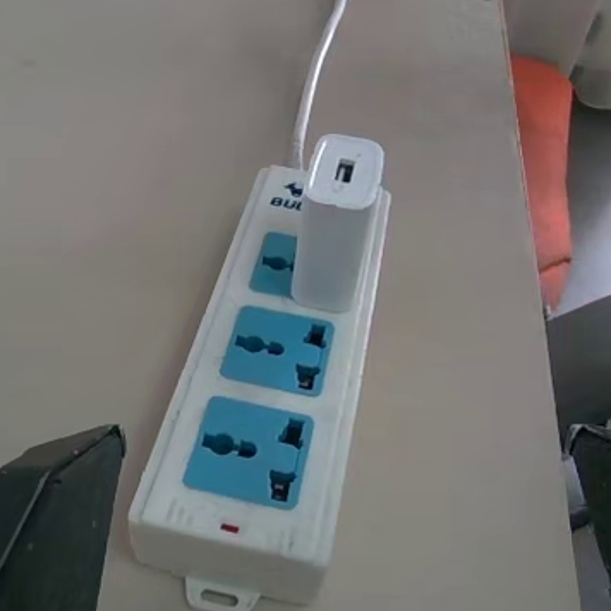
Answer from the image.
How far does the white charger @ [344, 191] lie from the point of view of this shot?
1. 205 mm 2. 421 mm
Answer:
1. 205 mm
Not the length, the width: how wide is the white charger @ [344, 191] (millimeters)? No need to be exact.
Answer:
23 mm
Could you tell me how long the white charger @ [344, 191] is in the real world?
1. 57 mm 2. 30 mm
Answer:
1. 57 mm
